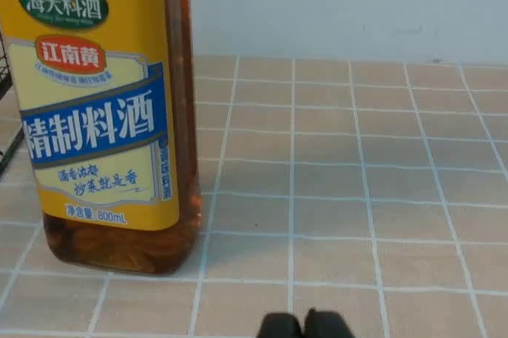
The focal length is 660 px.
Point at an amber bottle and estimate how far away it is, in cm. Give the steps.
Position in the image: (91, 97)
Edge pixels: (17, 97), (193, 88)
Apparent size = √((193 − 17)² + (97 − 88)²) = 176 px
Real size ≈ 7.5 cm
Depth = focal length × real size ÷ apparent size = 660 × 7.5 ÷ 176 = 28.1 cm
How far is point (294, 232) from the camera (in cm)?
38.8
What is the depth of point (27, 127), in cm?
30.0
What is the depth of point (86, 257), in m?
0.348
